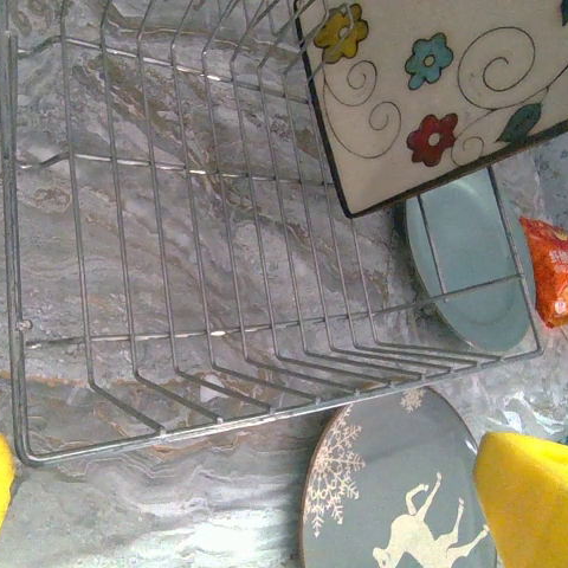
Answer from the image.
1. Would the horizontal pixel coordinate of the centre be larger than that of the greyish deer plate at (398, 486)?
no
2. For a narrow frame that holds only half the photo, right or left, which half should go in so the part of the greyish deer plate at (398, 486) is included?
right
